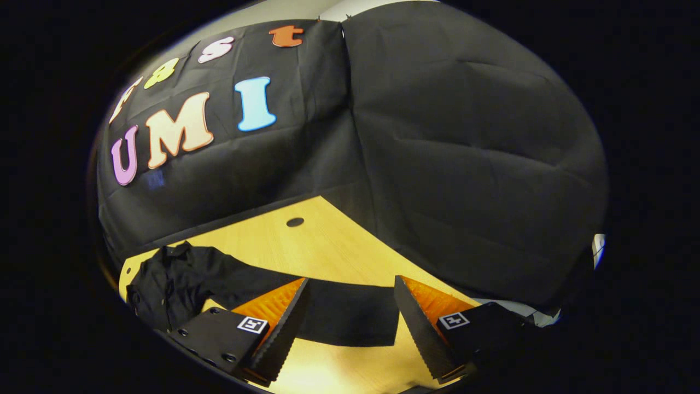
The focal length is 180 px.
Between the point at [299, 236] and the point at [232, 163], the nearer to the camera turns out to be the point at [299, 236].
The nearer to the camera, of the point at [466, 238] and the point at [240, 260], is the point at [240, 260].
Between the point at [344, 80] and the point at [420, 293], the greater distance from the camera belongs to the point at [344, 80].
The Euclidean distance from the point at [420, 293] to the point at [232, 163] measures seventy-eight centimetres.
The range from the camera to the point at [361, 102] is seventy centimetres.
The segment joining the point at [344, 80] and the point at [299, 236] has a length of eighty-seven centimetres.
